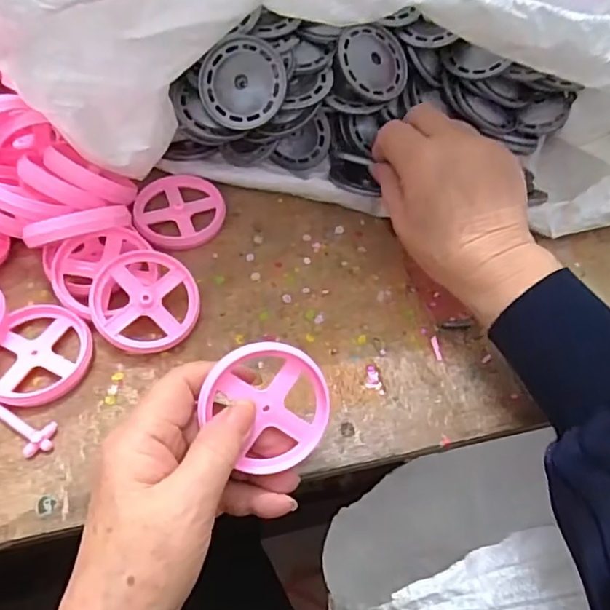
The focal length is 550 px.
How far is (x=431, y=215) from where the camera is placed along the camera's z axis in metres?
0.32

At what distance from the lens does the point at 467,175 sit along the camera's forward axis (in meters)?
0.31

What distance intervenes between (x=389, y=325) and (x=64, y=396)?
20.4cm

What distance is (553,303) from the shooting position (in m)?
0.29

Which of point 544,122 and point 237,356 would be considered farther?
point 544,122

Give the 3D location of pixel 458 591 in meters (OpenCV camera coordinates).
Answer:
(0.101, 0.188, 0.361)

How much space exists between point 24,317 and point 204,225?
133mm

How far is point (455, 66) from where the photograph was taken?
427mm

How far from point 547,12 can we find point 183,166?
0.27m

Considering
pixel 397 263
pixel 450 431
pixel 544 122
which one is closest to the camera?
pixel 450 431

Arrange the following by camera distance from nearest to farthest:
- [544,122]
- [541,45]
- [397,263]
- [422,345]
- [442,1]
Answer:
1. [442,1]
2. [541,45]
3. [422,345]
4. [397,263]
5. [544,122]

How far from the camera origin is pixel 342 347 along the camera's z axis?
1.152ft

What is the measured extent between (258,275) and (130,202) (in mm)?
106

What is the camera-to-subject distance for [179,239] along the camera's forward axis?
39.0 centimetres

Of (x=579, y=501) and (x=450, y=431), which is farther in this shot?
(x=450, y=431)

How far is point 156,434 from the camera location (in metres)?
0.24

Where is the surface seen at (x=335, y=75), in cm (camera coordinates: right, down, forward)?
(2.1, -15.9, 38.2)

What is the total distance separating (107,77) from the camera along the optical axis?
313 mm

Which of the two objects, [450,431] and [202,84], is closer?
[450,431]

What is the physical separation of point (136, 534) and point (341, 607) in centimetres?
24.6

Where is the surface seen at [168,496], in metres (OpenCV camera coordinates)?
(-0.056, 0.079, 0.226)

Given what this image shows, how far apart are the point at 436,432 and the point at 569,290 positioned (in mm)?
109

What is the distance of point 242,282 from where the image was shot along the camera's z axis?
1.234 ft
